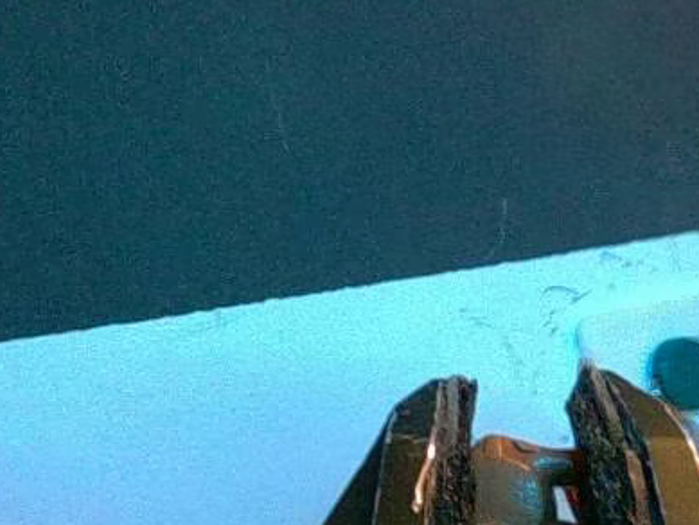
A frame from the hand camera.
1. Where along the depth axis is the point at (407, 317), counting from the camera, in m?
Looks like 0.180 metres.
2. Distance of the point at (522, 213) from the lens, in m?
Roughly 0.194 metres from the viewpoint.
3. Quick one: depth of the point at (389, 351), in m?
The point at (389, 351) sits about 0.176 metres away.
4. depth of the point at (527, 261)
Answer in m.
Somewhere near 0.189 metres.
